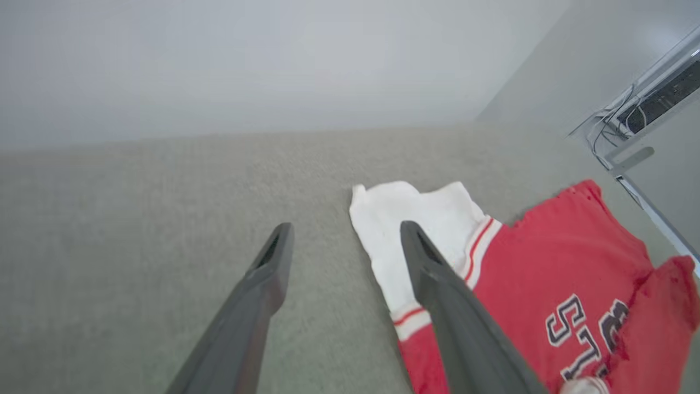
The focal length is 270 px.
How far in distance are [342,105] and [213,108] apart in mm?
217

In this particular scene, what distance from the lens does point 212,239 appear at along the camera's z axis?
218 millimetres

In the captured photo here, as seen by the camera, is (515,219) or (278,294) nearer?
(278,294)

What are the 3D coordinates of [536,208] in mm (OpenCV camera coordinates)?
(254, 29, 361)

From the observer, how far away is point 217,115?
417 mm

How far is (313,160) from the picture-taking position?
309 millimetres

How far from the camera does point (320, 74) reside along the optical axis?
0.43 metres

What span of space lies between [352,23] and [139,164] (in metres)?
0.32

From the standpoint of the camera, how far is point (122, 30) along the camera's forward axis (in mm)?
284

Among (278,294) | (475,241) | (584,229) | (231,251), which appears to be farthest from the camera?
(584,229)

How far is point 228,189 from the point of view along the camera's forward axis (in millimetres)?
254

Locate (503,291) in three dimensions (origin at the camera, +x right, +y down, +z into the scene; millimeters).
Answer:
(151, 102, 259)

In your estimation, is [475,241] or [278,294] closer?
[278,294]

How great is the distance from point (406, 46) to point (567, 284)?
406mm

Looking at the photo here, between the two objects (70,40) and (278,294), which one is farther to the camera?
(70,40)

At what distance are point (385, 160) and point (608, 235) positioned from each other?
34.5 centimetres

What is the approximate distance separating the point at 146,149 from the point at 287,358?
236 mm

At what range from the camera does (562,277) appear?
0.29 m

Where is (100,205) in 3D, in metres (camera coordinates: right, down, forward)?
(-0.203, 0.015, 0.214)

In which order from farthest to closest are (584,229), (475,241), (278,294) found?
(584,229) → (475,241) → (278,294)

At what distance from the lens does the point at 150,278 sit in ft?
0.62

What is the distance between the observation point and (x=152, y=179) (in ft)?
0.79

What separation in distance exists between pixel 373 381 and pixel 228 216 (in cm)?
17.2
